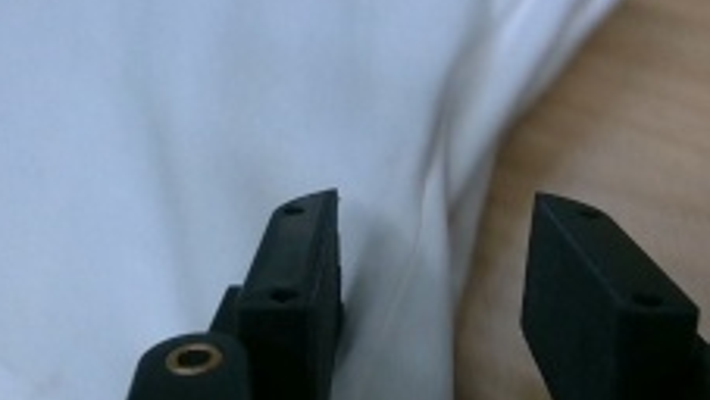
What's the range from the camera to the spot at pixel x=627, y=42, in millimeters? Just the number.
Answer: 159
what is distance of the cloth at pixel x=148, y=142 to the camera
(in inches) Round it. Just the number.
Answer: 6
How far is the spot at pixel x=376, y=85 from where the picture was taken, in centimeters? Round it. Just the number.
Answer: 14
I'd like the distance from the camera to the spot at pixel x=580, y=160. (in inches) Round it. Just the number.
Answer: 6
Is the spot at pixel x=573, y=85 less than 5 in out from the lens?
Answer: no
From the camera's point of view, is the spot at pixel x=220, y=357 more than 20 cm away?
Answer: no
